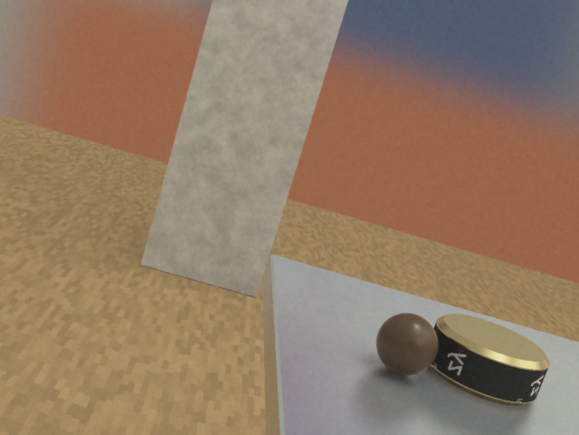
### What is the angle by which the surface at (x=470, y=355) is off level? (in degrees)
~89 degrees

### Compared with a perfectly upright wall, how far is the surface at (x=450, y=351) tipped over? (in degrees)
~0 degrees

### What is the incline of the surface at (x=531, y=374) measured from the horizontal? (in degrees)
~90 degrees

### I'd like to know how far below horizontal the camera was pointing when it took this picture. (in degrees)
~12 degrees

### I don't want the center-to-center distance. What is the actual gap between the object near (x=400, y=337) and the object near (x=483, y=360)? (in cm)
~1.3 cm

